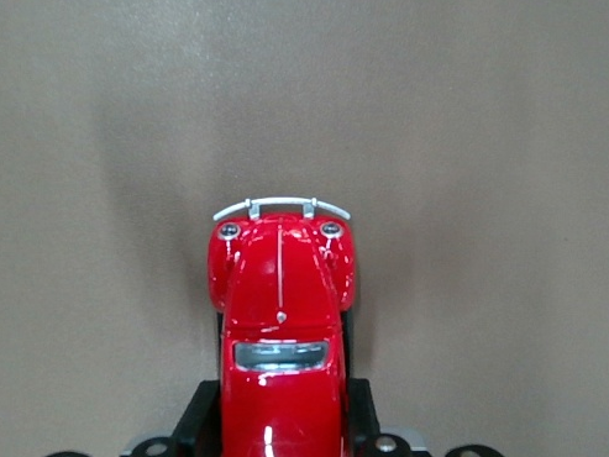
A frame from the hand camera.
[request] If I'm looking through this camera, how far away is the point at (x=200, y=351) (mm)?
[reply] 168 mm
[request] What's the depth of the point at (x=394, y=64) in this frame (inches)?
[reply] 6.2 in
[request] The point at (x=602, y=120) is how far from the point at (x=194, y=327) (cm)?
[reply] 15.9 cm
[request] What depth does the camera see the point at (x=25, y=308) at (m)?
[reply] 0.163 m
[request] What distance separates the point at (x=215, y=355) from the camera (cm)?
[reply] 16.8 cm
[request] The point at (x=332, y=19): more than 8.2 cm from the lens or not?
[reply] Yes
